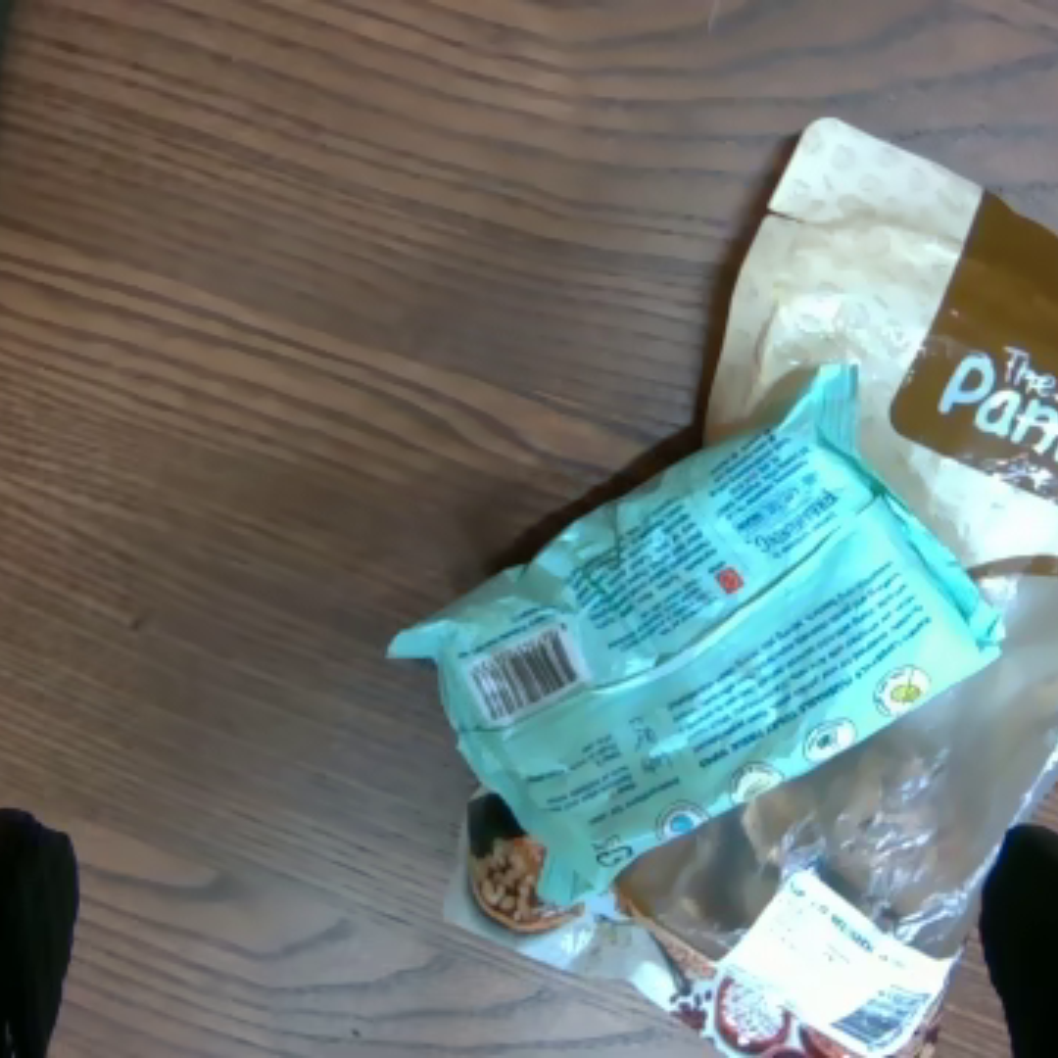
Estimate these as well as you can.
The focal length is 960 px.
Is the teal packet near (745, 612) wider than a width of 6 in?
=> No
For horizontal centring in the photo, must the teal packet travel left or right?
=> Left
